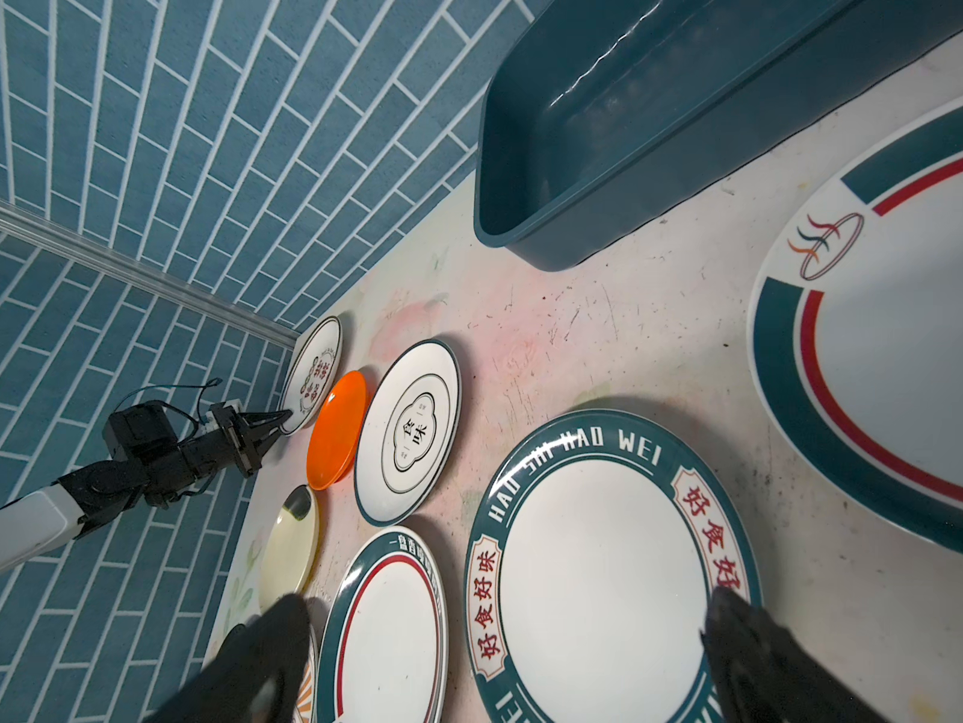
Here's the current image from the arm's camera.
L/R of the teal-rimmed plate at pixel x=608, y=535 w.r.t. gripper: right
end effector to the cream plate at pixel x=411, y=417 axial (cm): 31.0
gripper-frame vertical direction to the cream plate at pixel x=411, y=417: down
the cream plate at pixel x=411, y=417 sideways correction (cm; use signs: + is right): -8.8
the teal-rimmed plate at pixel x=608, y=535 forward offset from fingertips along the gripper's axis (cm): 11.2
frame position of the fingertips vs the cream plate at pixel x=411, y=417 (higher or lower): lower
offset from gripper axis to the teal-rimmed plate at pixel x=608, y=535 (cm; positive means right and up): [6.6, -9.6]
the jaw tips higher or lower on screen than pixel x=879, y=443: lower
